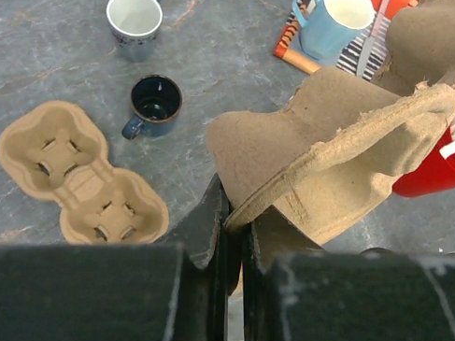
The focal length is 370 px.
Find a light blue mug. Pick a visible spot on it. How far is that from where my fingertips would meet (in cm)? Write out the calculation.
Where the fingertips would meet: at (236, 177), depth ~ 14.9 cm
Light blue mug: at (344, 11), depth ~ 56.3 cm
Ahead = object depth - fingertip depth = 56.3 - 14.9 = 41.4 cm
Right of the fingertips ~ 16.1 cm
Down from the fingertips ~ -20.4 cm
Total distance = sqrt(ahead**2 + right**2 + down**2) = sqrt(41.4**2 + 16.1**2 + (-20.4)**2) = 48.9 cm
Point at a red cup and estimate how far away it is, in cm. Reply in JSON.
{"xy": [437, 173], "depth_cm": 49.5}
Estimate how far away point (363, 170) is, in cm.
16.8
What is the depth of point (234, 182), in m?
0.100
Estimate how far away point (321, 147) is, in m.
0.090
